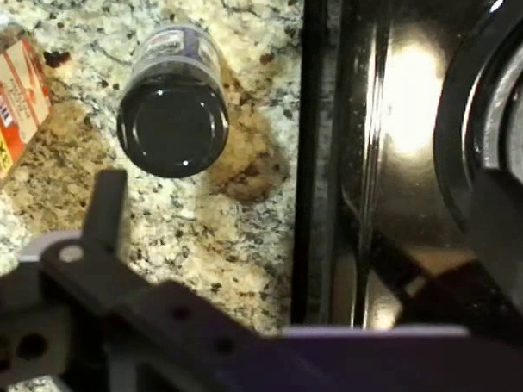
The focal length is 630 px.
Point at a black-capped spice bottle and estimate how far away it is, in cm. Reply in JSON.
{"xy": [171, 113], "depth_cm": 24.1}
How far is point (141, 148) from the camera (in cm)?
24.6
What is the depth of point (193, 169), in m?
0.25
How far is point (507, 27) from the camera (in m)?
0.28
